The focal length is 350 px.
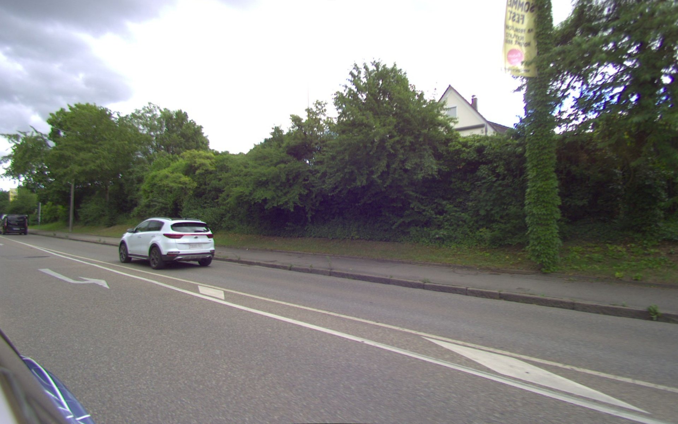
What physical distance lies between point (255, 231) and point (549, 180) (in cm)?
1480

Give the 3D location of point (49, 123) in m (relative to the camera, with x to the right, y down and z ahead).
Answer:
(-34.25, -10.19, 42.53)

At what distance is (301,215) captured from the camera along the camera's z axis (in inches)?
718

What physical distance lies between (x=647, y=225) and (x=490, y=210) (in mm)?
3951

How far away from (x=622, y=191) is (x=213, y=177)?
21.1m

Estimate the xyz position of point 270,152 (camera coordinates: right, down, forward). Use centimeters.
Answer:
(-293, -263, 1631)

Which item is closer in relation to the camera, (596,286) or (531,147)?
(596,286)

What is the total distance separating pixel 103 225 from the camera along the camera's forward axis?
38.2 meters

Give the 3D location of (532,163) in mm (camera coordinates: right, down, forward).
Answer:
(6136, -1427, 10878)

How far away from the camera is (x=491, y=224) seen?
11915mm

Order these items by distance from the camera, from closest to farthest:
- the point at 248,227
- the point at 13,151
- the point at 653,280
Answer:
the point at 653,280 < the point at 248,227 < the point at 13,151

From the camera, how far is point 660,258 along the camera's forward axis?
27.9 feet

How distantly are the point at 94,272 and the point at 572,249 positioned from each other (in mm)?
13451

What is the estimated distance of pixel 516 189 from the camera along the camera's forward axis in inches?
443

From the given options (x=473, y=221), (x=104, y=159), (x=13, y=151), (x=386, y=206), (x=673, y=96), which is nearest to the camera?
(x=673, y=96)

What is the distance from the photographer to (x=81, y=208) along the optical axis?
45.8 metres

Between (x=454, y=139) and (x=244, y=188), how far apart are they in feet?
31.0

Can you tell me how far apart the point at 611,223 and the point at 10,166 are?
58.0 m

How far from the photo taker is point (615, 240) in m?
9.76

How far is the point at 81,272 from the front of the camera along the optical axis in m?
9.94

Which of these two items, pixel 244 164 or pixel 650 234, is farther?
pixel 244 164

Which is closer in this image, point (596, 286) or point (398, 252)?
point (596, 286)

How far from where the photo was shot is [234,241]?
11.0 metres
